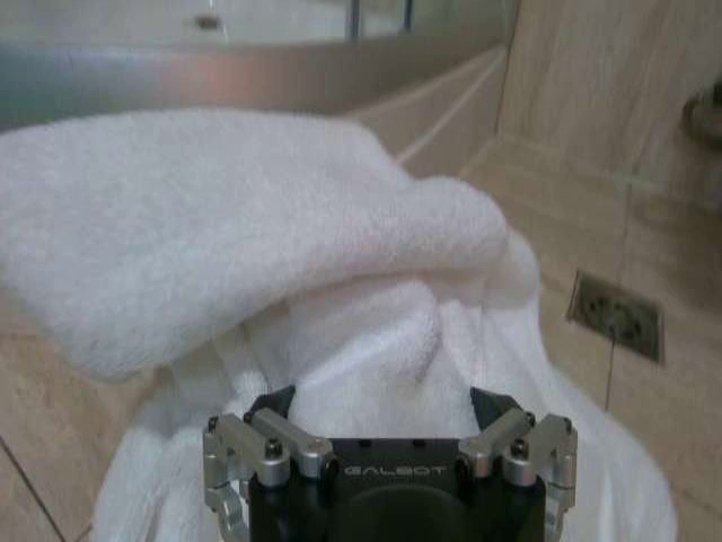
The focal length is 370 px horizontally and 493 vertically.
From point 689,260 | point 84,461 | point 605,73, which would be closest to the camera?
point 84,461

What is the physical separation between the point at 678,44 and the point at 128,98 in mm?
795

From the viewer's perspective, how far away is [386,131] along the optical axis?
452 mm

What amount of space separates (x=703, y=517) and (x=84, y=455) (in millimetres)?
537

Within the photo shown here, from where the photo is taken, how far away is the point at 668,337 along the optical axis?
43.5 centimetres

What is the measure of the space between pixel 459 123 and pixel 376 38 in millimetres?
253

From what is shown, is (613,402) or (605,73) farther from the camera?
(605,73)

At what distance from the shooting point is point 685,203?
64.2 cm

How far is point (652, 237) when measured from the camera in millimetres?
570

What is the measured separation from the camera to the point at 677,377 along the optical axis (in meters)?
0.397

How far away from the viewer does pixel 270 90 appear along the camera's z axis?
0.361m

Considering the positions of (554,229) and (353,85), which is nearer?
(353,85)

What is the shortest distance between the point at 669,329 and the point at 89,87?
0.646 meters

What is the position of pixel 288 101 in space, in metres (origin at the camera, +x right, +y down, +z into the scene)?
(-0.078, -0.133, 0.373)

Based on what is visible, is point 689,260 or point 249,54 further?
point 689,260

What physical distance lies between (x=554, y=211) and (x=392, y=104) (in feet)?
1.093

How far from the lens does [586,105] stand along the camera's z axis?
695 mm

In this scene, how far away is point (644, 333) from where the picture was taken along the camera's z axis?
436 mm

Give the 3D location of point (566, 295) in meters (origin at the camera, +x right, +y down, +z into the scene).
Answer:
(0.264, 0.020, 0.476)

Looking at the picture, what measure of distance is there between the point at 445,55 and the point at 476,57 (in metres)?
0.130

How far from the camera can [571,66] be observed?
0.688m

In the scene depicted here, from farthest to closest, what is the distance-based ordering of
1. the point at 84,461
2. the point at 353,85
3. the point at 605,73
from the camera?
the point at 605,73
the point at 353,85
the point at 84,461

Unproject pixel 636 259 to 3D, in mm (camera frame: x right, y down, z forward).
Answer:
(397, -17, 530)
